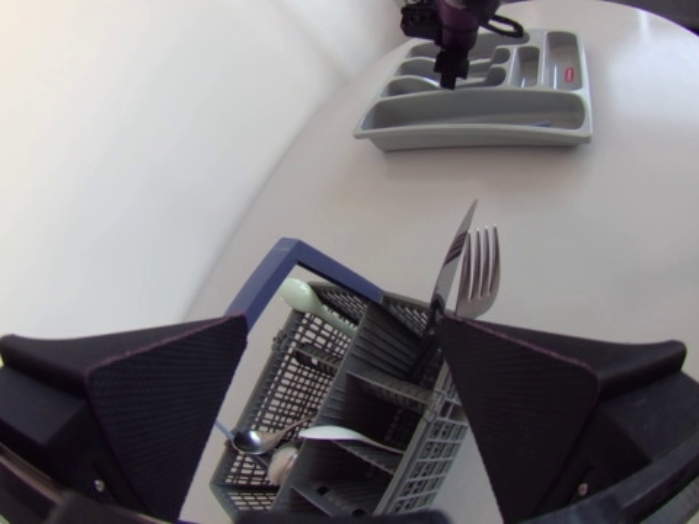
Prompt: Along the viewing direction, how far away is the spoon at pixel (x=259, y=435)?
A: 5 inches
B: 9 inches
Response: B

Prompt: Measure how far the spoon at pixel (x=259, y=435) and point (x=452, y=214) are from each other.
A: 8 inches
B: 13 inches
Response: B

Prompt: From where the camera is, is point (x=439, y=405) the more distant one compared to point (x=120, y=40)?
A: No
B: Yes
Response: A

Prompt: For this image, is point (x=456, y=501) less than 4 inches away from the camera?
A: Yes
B: No
Response: B

